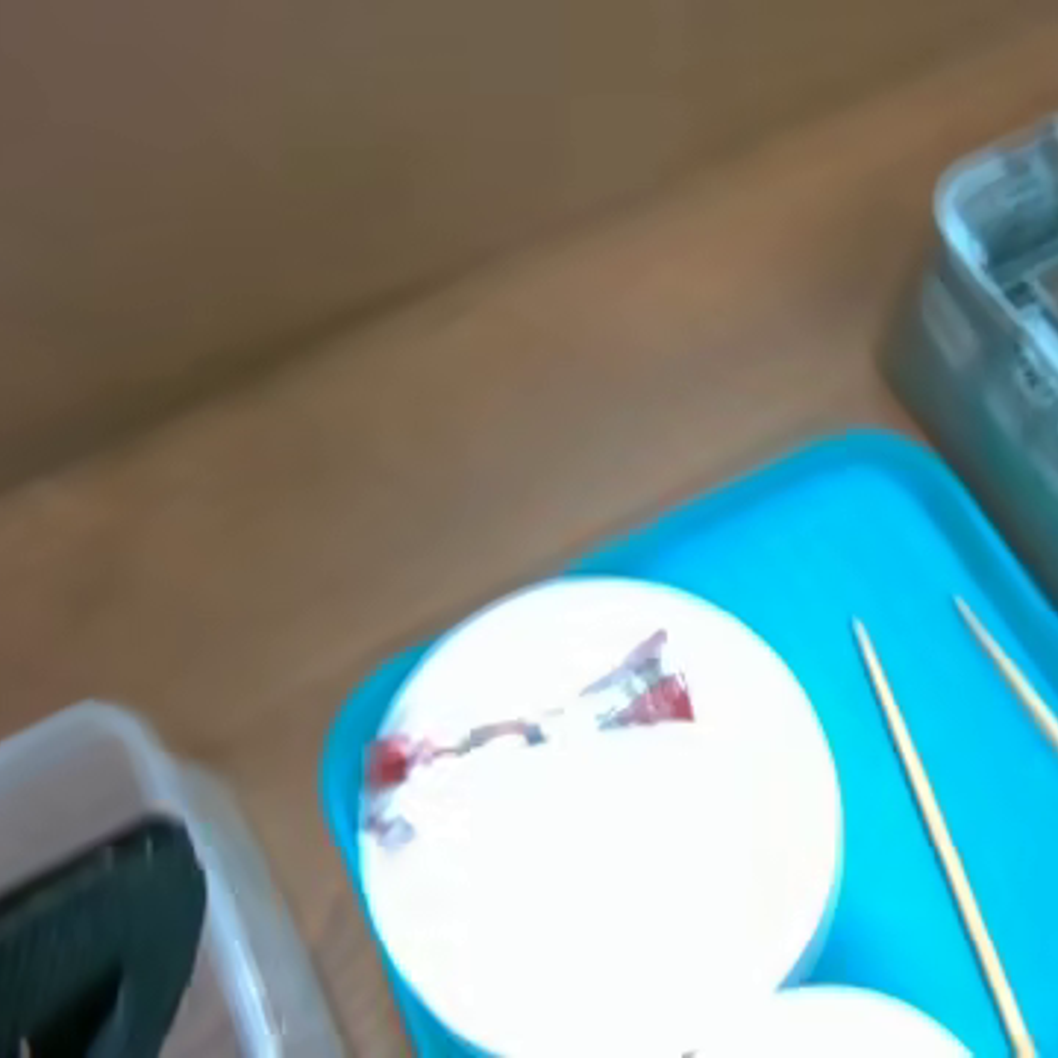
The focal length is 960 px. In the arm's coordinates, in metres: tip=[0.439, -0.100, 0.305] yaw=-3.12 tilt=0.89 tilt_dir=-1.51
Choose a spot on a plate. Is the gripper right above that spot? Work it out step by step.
Plate: at (598, 809)
Going straight down, the gripper lands at: (683, 944)
Offset right in the picture ≈ -0.033 m
Offset up in the picture ≈ 0.048 m
Picture right, in the arm's axes = (cos(yaw), sin(yaw)) = (cos(-3.12), sin(-3.12)) = (-1.000, -0.022)
Picture up, in the arm's axes = (-sin(yaw), cos(yaw)) = (0.022, -1.000)
Move = offset right × picture right + offset up × picture up = -0.033 × (-1.000, -0.022) + 0.048 × (0.022, -1.000) = (0.034, -0.047) m
Target = tip + move = (0.439, -0.100) + (0.034, -0.047) = (0.473, -0.147) m
Length of the move = √(0.034² + (-0.047)²) = 0.058 m
Lined up (within 0.02 m)? 0.058 ≥ 0.02, so no
